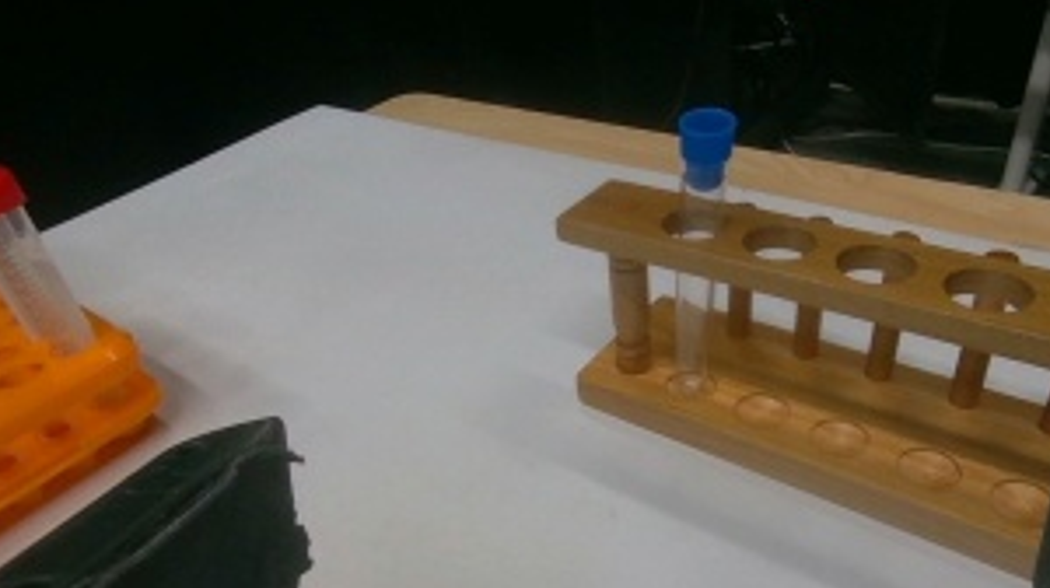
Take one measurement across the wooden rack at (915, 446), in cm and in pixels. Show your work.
True size ≈ 9.1 cm
Opposite edges: (909, 531), (965, 253)
Apparent size = sqrt((965 - 909)^2 + (531 - 253)^2) = 284 px
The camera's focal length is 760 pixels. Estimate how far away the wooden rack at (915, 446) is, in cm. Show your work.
Distance = focal length * true size / apparent size = 760 * 9.1 / 284 = 24.4 cm
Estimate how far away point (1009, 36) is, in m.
1.798
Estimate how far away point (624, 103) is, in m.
1.590
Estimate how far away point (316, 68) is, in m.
1.293
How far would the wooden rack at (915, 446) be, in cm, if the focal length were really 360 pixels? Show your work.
Distance = focal length * true size / apparent size = 360 * 9.1 / 284 = 11.5 cm
